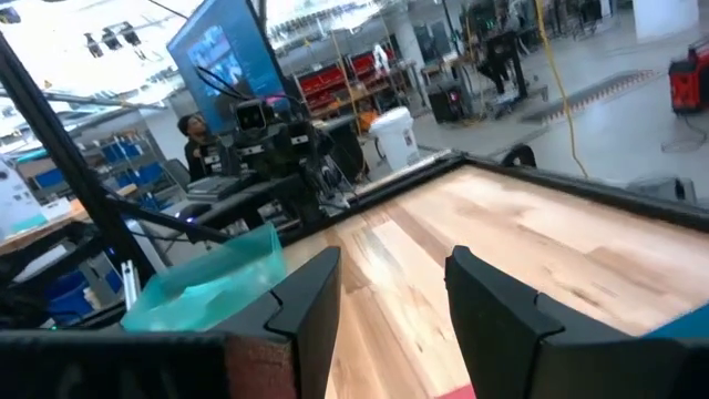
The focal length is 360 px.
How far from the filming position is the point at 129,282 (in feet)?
2.258

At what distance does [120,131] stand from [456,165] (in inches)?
180.54

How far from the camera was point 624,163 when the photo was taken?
8.232 feet

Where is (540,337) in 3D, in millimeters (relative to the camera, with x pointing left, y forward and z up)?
(-31, 60, -23)

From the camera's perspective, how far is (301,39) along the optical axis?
4.768 meters

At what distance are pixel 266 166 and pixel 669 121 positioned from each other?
3.530m

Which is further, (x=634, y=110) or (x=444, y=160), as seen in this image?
(x=634, y=110)

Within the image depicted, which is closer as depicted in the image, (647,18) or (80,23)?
(80,23)

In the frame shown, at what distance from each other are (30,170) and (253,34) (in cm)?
324.7

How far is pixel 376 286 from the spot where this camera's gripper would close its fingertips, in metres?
0.405

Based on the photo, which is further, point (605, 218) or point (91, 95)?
point (91, 95)

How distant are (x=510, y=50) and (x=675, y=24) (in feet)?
6.697

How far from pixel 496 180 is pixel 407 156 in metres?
3.182

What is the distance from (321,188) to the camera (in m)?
0.789

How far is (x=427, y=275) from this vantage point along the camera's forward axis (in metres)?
0.481

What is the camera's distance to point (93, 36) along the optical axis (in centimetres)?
399.8

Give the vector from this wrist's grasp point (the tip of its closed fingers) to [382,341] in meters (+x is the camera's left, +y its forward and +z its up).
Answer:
(-0.021, 0.285, -0.137)

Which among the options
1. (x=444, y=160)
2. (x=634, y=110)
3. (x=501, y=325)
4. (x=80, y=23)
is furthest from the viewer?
(x=80, y=23)

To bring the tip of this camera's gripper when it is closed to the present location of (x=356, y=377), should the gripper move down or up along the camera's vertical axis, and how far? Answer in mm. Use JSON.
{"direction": "down", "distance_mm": 160}

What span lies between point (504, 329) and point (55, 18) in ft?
17.561

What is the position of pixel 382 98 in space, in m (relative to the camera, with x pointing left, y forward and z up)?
(-0.411, 5.202, 1.486)

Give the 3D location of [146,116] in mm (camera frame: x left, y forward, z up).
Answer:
(2492, 4279, 1005)

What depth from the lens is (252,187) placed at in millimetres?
1186

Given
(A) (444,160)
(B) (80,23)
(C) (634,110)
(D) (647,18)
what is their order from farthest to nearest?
(D) (647,18)
(B) (80,23)
(C) (634,110)
(A) (444,160)

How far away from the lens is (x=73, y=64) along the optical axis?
3.975m

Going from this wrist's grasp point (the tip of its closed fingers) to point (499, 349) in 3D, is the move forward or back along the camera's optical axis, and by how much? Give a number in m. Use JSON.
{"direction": "back", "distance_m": 0.035}

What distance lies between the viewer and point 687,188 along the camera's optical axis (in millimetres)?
943
